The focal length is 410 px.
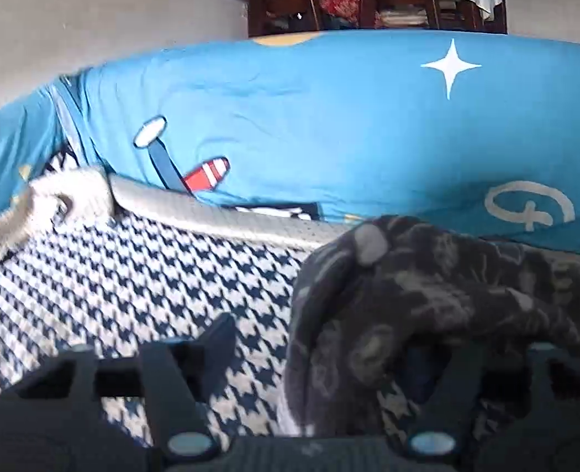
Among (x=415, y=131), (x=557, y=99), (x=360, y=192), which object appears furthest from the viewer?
(x=360, y=192)

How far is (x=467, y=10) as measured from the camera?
143.1 cm

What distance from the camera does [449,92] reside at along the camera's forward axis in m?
0.306

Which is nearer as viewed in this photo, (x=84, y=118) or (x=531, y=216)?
(x=531, y=216)

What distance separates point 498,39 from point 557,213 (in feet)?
0.507

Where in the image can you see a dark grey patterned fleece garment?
(468, 287)

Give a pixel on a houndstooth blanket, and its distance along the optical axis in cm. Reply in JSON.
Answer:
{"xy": [109, 287], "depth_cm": 36.2}

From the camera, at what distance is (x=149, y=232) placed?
0.433 m

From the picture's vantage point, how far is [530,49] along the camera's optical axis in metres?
0.269

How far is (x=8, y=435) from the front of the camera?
5.4 centimetres

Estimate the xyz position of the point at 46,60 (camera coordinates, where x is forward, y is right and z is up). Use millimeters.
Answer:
(870, -646, 451)

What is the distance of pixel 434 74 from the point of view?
0.308m

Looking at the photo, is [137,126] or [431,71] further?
[137,126]

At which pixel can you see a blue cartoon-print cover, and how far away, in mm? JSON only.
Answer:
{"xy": [357, 121], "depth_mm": 353}

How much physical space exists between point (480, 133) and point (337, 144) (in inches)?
5.11

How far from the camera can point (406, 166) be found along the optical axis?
1.122 feet

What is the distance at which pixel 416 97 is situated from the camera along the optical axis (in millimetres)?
321

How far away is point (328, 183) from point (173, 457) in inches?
13.56

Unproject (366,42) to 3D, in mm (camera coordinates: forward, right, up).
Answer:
(337, 67, 173)

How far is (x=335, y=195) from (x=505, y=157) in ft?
0.527
